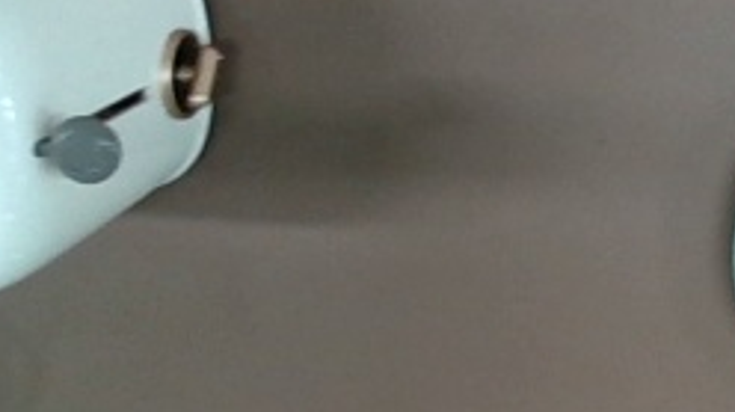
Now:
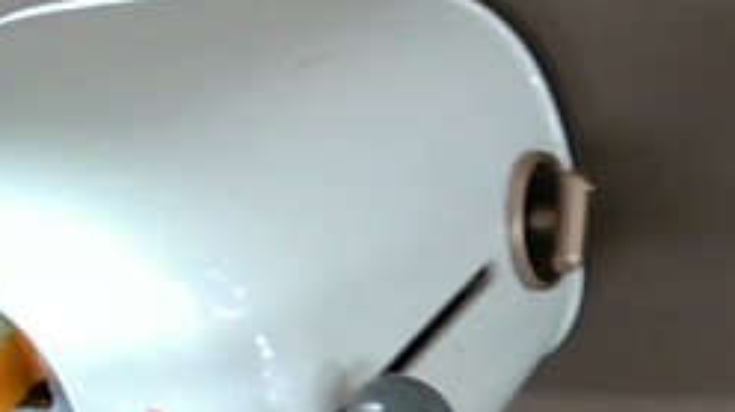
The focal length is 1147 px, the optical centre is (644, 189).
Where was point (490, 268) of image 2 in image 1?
[146, 92]
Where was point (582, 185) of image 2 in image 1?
[215, 54]
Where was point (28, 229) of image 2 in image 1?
out of view
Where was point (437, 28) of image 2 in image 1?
out of view
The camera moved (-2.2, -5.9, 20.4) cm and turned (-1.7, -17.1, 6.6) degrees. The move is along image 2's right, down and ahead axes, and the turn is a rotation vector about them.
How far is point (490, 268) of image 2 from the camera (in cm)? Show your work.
Same point in image 1: (146, 92)
Lens distortion: small
With the camera's turn undone = (146, 92) rotated by (1.7, 17.1, -6.6) degrees = (506, 101)
Shift in y = 101 - 268 = -167 px
Pixels from centre = 101 - 189 = -88 px
Depth = (focal length × move down - pixels from centre × move ahead) / shift = (1147 × (-5.9) - (-88) × 20.4) / (-167) = (-6767.3 - (-1795.2)) / (-167) = -4972.1 / (-167) = 29.8 cm
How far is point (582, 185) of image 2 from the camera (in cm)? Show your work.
Same point in image 1: (215, 54)
Lens distortion: small
With the camera's turn undone = (215, 54) rotated by (1.7, 17.1, -6.6) degrees = (561, 57)
Shift in y = 57 - 185 = -128 px
Pixels from centre = 57 - 189 = -132 px
Depth = (focal length × move down - pixels from centre × move ahead) / shift = (1147 × (-5.9) - (-132) × 20.4) / (-128) = (-6767.3 - (-2692.8)) / (-128) = -4074.5 / (-128) = 31.8 cm
